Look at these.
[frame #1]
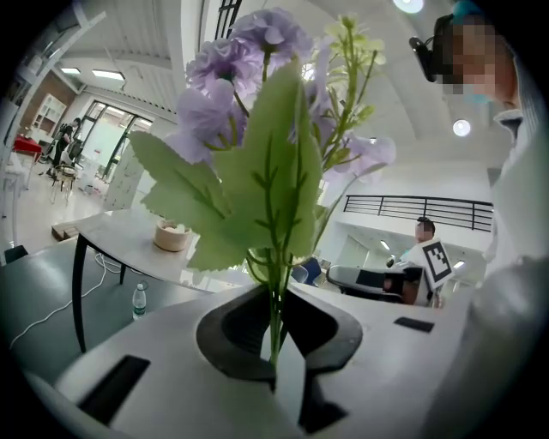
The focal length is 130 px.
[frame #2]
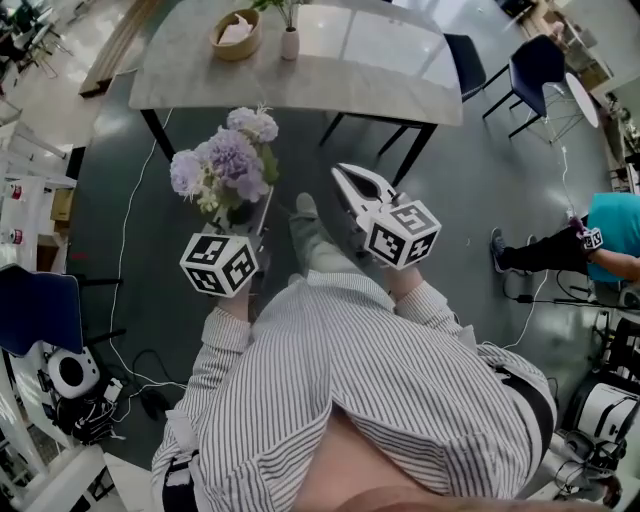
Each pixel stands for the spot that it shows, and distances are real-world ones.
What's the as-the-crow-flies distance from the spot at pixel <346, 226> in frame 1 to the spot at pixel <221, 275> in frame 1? about 6.57 meters
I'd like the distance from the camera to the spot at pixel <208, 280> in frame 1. about 0.44 meters
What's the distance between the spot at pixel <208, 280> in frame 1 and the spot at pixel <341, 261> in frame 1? about 6.97 meters
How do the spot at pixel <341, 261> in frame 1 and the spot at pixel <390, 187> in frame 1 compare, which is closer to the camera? the spot at pixel <390, 187> in frame 1
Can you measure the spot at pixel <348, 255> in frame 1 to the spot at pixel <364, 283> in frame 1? about 7.40 meters
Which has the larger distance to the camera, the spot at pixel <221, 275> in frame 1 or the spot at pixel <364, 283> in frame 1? the spot at pixel <221, 275> in frame 1
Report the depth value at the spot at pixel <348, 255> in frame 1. about 6.22 meters
